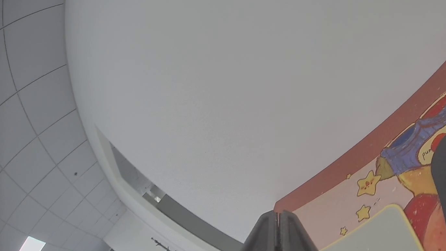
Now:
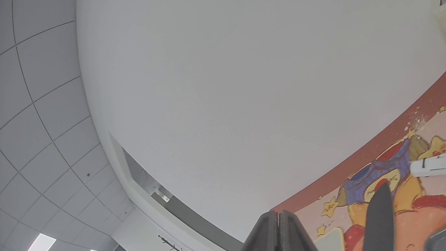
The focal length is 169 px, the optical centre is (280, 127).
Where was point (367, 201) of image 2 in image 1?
[426, 163]
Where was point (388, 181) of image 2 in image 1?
out of view
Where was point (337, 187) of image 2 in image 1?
[371, 160]
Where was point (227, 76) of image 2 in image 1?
[233, 27]
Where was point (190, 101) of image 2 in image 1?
[185, 67]
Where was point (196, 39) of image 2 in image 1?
out of view
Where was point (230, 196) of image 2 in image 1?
[229, 188]
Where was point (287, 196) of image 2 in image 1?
[300, 183]
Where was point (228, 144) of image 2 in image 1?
[229, 120]
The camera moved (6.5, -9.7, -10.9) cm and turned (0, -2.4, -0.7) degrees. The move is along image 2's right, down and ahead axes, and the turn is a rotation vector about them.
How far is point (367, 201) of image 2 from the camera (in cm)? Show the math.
Match in image 1: (426, 163)
Lens distortion: too large to triangulate
Depth ≈ 32.4 cm
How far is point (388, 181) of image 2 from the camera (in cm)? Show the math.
Match in image 1: out of view, so can't triangulate
Depth ≈ 30.7 cm
